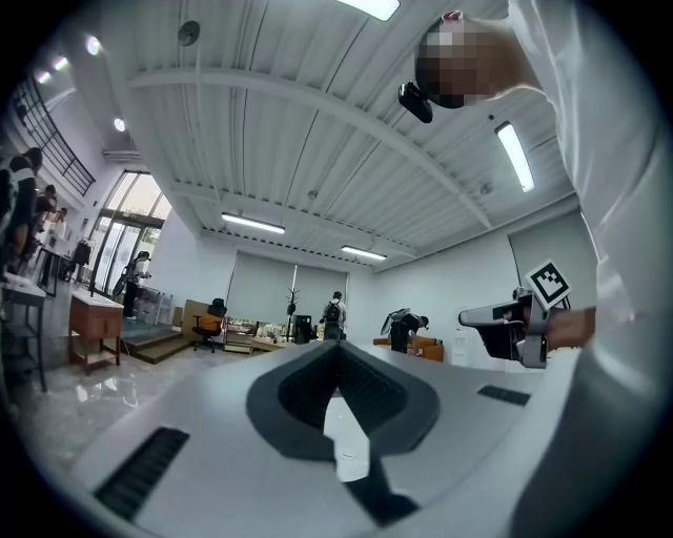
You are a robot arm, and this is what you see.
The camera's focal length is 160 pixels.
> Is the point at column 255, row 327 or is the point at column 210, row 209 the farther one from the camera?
The point at column 255, row 327
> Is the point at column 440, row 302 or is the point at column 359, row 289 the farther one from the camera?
The point at column 359, row 289
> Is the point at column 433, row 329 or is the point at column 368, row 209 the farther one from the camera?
The point at column 433, row 329
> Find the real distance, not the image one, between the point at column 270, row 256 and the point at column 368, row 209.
2.92 meters
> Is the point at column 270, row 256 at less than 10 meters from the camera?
Yes
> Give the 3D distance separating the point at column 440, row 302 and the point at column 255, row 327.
4.46 meters
